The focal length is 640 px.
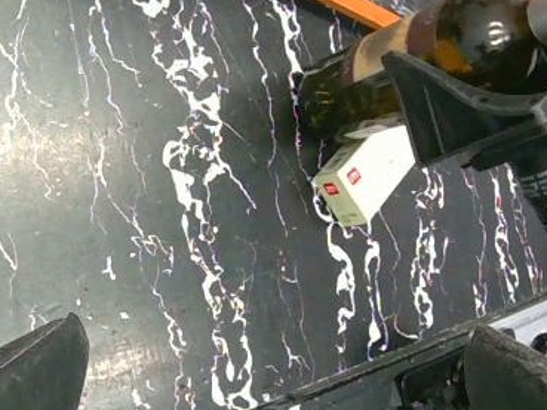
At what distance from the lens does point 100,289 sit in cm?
43.4

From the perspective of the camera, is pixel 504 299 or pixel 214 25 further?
pixel 504 299

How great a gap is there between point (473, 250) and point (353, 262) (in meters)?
0.189

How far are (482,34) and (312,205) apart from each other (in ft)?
0.718

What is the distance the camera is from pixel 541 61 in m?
0.390

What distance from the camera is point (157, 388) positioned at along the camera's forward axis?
0.453 meters

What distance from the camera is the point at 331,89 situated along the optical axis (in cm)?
51.7

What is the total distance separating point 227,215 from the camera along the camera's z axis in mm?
506

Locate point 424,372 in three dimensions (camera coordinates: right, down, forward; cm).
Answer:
(14.7, 16.3, 61.1)

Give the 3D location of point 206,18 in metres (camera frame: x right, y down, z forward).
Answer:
(-0.052, -0.145, 0.513)

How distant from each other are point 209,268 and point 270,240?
0.063m

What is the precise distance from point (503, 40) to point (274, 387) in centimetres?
31.1

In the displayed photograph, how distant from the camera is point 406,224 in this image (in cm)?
63.8

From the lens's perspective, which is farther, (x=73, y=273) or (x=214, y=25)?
(x=214, y=25)

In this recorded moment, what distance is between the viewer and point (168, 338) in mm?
463

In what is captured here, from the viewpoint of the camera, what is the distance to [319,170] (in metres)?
0.570

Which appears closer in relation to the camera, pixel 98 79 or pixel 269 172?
pixel 98 79

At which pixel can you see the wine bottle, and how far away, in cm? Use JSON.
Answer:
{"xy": [466, 30], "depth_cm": 39.7}
